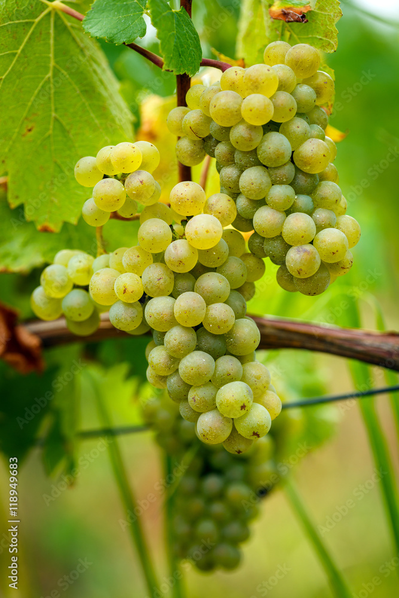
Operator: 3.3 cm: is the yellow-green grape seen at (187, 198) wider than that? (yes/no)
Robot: No
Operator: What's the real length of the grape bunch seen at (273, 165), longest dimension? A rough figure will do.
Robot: 10 cm
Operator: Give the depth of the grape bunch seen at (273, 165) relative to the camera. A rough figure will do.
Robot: 27 cm
